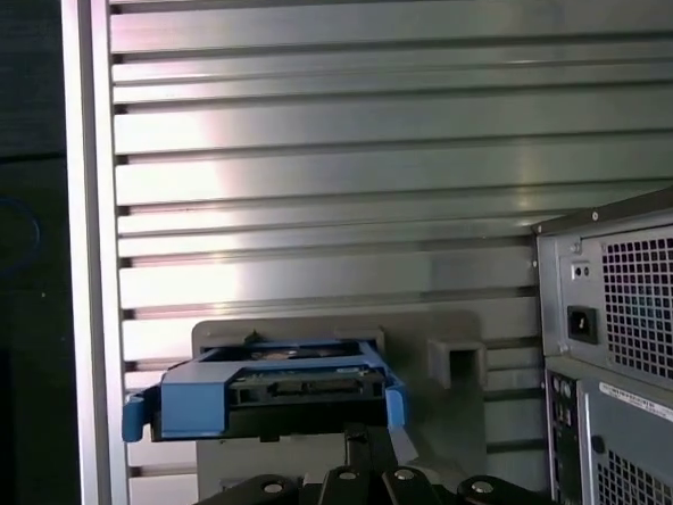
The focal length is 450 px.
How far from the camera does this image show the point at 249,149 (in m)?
0.35

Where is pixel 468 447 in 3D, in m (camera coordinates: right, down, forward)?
(0.100, 0.147, 0.333)

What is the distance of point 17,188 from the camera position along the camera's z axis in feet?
3.87

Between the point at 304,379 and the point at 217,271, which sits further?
the point at 217,271

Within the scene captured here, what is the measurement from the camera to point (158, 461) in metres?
0.34

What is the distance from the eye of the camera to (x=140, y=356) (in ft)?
1.12

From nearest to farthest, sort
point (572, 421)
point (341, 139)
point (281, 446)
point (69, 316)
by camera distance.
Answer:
point (572, 421) → point (281, 446) → point (341, 139) → point (69, 316)

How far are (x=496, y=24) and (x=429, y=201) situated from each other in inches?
6.02

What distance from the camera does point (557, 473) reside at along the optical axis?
1.051 feet

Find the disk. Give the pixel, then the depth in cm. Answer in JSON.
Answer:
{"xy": [273, 391], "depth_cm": 18.8}

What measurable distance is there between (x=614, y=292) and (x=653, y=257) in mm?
40

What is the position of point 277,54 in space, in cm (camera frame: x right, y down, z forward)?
(-4.6, -15.5, 35.6)

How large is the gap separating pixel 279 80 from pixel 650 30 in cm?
30.2

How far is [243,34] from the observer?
35.6cm

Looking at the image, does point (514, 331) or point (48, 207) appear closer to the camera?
point (514, 331)

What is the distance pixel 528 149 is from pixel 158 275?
11.98 inches

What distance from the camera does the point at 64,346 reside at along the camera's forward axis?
115.3cm

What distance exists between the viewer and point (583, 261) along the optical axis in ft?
1.00
